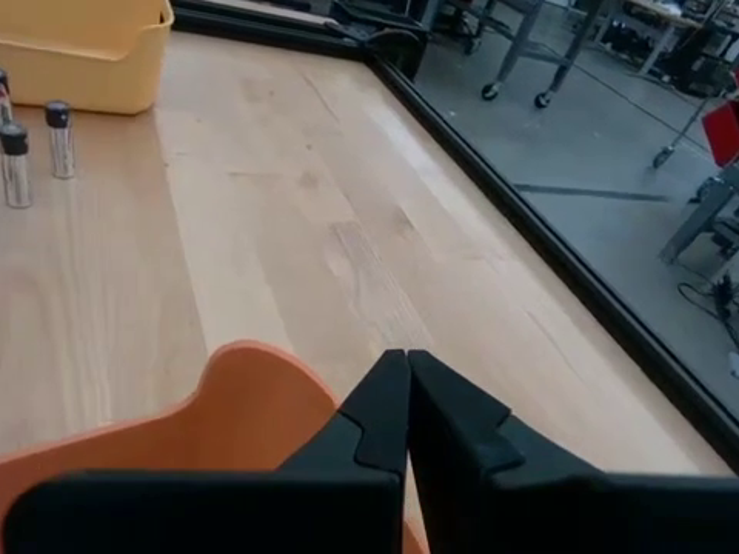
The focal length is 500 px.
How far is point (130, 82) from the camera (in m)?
0.38
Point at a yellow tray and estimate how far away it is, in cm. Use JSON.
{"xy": [57, 36], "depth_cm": 44.3}
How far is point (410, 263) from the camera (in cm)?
36.9
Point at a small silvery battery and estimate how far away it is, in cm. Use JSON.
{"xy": [13, 136], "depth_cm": 26.9}
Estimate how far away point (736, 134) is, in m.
2.73
